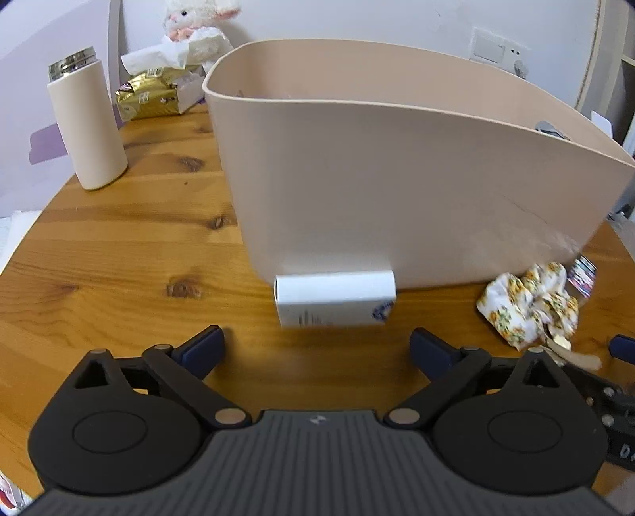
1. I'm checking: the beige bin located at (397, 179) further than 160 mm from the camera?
No
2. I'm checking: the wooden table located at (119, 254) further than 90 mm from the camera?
Yes
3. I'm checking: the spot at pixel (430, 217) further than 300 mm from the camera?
No
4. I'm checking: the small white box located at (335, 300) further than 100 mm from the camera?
Yes
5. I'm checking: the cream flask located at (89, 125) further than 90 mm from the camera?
Yes
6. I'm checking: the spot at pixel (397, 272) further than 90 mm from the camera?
Yes
